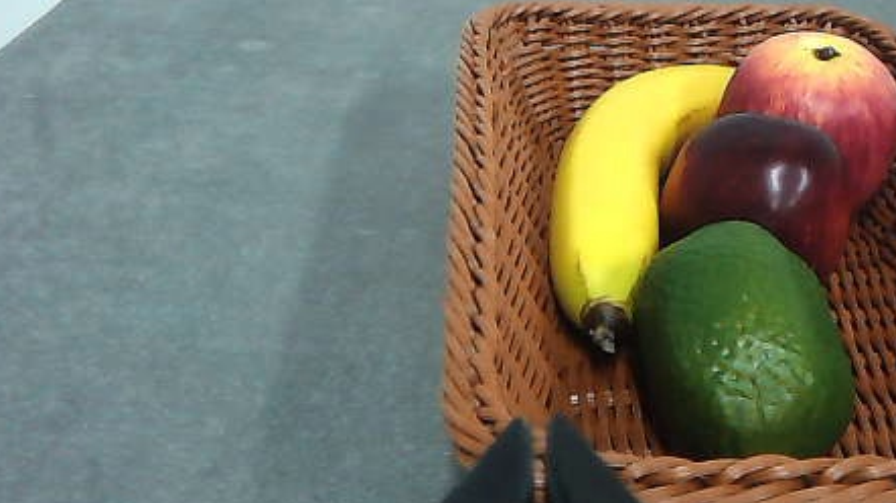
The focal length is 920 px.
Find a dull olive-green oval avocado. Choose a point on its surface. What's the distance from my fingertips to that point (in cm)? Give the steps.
Where the fingertips would meet: pixel (547, 445), depth: about 12.3 cm
Dull olive-green oval avocado: pixel (742, 364), depth: about 23.8 cm
Ahead = object depth - fingertip depth = 23.8 - 12.3 = 11.5 cm
Right of the fingertips: about 5.2 cm
Down from the fingertips: about 0.7 cm
Total distance = sqrt(ahead^2 + right^2 + down^2) = sqrt(11.5^2 + 5.2^2 + 0.7^2) = 12.6 cm
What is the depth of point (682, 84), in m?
0.384
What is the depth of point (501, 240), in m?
0.266
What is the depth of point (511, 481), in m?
0.102
